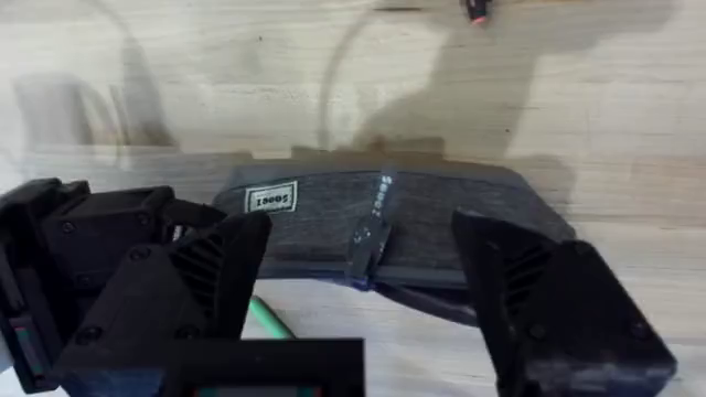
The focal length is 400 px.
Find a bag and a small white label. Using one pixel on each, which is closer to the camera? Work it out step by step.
Bag: at (442, 221), depth ≈ 22.2 cm
Small white label: at (271, 199), depth ≈ 25.5 cm
Comparison: 22.2 < 25.5
Closer to the camera: bag
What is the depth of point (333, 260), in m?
0.207
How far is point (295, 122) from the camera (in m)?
0.285
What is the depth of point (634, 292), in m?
0.280
